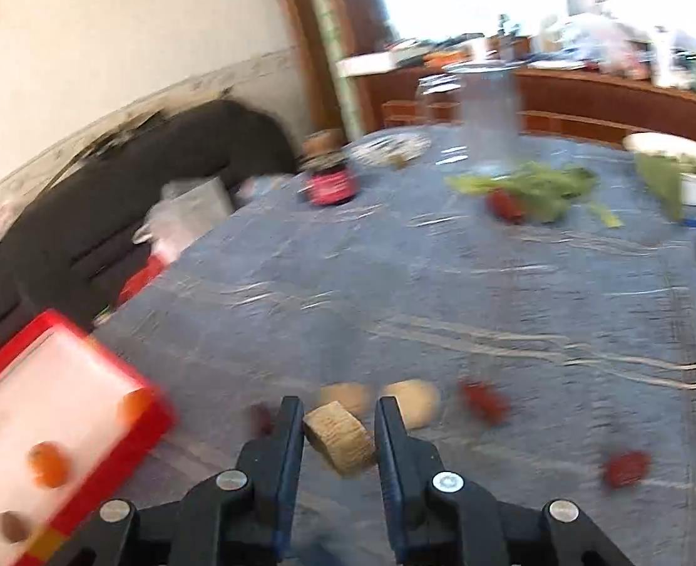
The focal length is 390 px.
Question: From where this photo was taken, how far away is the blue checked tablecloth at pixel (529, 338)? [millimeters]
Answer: around 237 mm

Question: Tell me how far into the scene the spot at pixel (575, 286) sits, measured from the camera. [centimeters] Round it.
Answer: around 27 cm

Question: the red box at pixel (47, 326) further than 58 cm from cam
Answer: no

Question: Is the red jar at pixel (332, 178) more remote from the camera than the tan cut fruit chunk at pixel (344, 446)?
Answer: yes

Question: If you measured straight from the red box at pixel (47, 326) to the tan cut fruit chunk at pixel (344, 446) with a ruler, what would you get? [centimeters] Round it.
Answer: around 43 cm

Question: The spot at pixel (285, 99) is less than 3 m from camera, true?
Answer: yes

